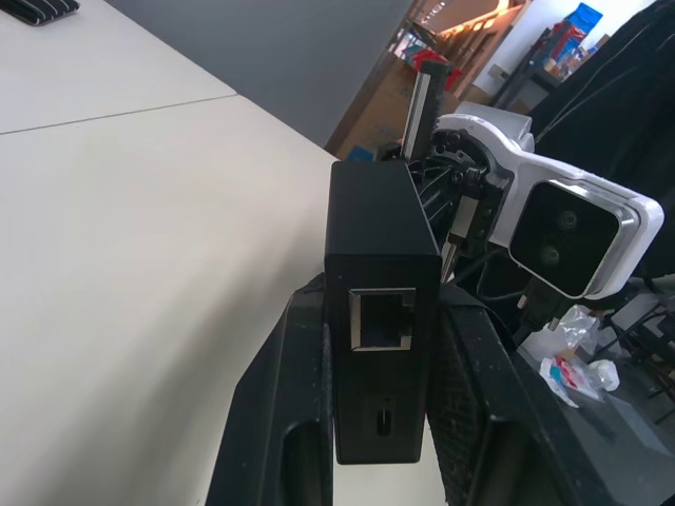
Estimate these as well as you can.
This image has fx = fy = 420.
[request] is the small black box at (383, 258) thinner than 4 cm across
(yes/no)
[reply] yes
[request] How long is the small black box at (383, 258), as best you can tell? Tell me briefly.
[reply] A ruler laid along the small black box at (383, 258) would read about 7.2 cm.
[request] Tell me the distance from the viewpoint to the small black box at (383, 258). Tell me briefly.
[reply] Along the camera's viewing axis, the small black box at (383, 258) is 7.3 cm out.
